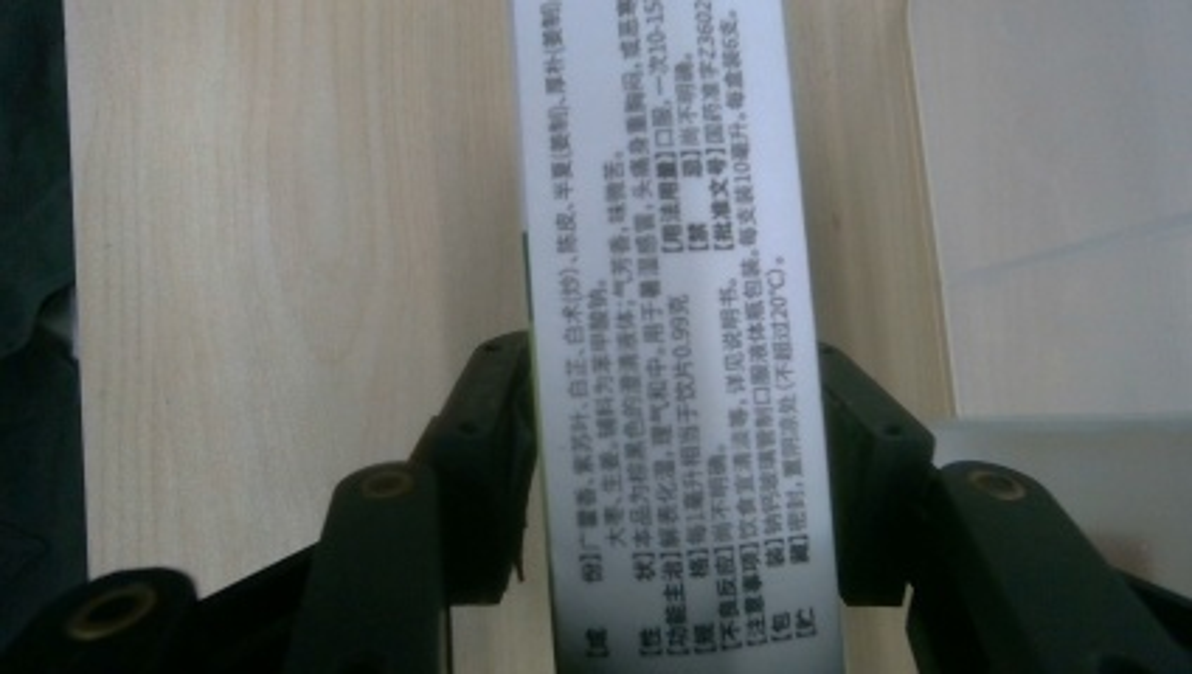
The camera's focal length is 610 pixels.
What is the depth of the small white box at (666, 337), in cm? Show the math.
Actual span ≈ 2.6 cm
Endpoints: (536, 348), (813, 326)
Span in the image = √((813 − 536)² + (348 − 326)²) = 278 px
Depth = focal length × actual span ÷ span in the image = 610 × 2.6 ÷ 278 = 5.7 cm
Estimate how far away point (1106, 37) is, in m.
0.153
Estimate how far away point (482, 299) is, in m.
0.151
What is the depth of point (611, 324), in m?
0.058
